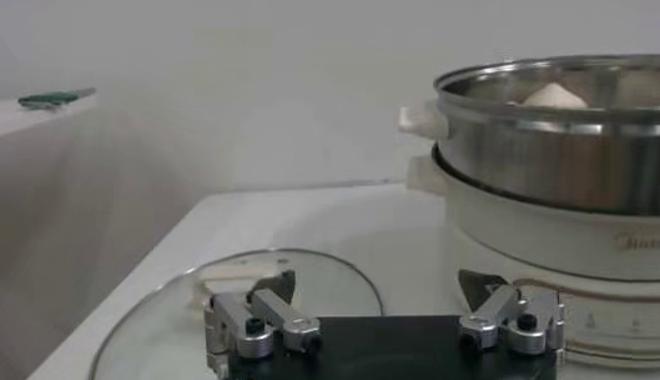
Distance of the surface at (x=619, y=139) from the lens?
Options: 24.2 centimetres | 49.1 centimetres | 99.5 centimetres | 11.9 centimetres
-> 24.2 centimetres
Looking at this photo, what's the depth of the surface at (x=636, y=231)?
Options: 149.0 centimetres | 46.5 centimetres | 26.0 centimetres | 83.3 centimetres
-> 26.0 centimetres
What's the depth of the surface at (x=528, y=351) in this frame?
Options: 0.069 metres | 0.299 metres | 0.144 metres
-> 0.144 metres
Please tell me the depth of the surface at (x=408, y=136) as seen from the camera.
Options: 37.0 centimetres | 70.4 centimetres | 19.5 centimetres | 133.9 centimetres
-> 70.4 centimetres
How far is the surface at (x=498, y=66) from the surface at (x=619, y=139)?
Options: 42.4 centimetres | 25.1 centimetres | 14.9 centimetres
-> 25.1 centimetres
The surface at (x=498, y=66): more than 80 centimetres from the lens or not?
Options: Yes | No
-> No
